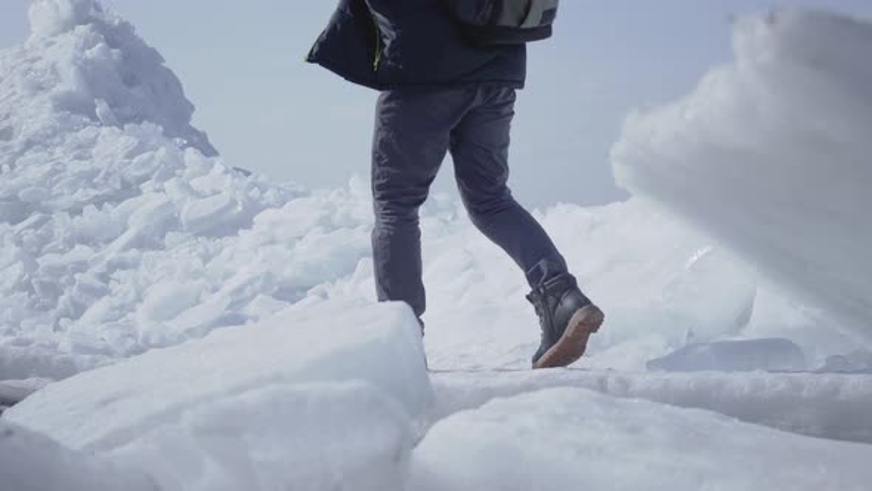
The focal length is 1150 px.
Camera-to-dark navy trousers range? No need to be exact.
Around 13 feet.
